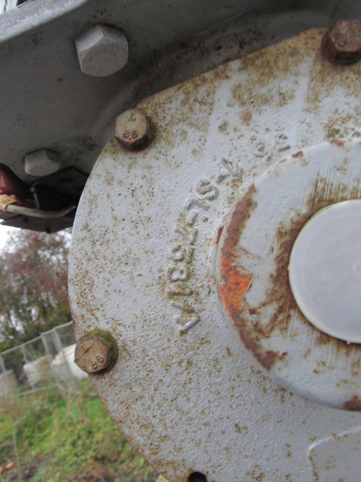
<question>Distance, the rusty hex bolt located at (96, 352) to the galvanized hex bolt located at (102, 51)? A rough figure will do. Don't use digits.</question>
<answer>Thirteen centimetres.</answer>
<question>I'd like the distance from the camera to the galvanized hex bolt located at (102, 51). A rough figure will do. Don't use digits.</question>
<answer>Eighteen centimetres.</answer>
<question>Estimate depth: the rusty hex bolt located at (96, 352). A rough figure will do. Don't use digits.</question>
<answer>Twenty-one centimetres.</answer>
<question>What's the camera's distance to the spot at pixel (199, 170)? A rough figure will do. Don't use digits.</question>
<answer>Twenty-one centimetres.</answer>
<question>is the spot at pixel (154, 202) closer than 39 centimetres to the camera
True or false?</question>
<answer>True.</answer>
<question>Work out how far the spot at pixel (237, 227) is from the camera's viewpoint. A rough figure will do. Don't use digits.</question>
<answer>Seventeen centimetres.</answer>
